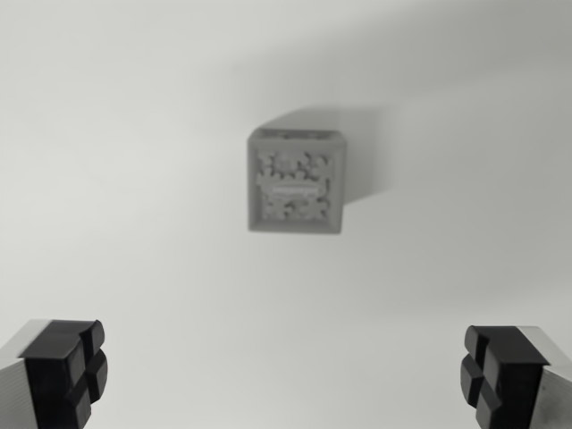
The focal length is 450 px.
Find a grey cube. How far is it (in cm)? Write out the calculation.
Pixel: (297, 165)
Edge pixels: (248, 179), (343, 182)
Size in the image = sqrt((343 - 248)^2 + (182 - 179)^2) = 95 px
Real size ≈ 5.3 cm
Depth = focal length * real size / size in the image = 450 * 5.3 / 95 = 25.1 cm
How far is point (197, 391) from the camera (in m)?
0.353
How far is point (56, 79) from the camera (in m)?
0.287
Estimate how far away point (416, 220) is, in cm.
31.2
